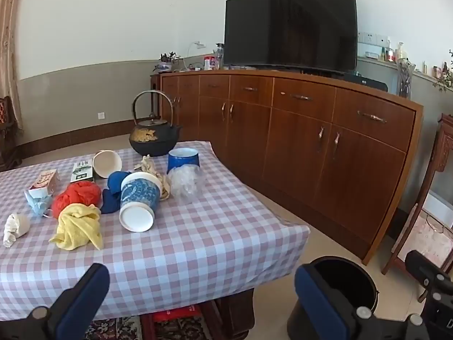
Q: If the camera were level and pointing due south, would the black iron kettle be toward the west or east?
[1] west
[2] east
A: [2] east
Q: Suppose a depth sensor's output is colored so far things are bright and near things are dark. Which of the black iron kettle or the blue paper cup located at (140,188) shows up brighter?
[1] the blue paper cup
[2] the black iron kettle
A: [2] the black iron kettle
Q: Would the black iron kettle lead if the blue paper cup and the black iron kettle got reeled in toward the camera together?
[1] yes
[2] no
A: [2] no
